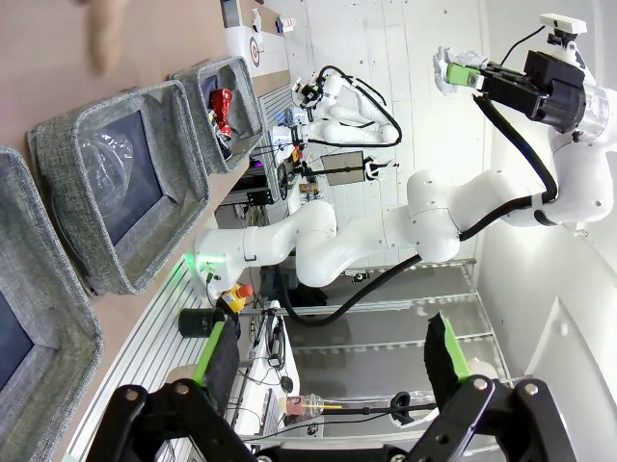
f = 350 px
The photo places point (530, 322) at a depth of 2.77 m.
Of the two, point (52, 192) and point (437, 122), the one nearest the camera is point (52, 192).
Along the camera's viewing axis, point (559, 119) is 0.34 m out.
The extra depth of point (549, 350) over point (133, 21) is 1.95 m.
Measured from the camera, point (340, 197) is 3.97 m away.
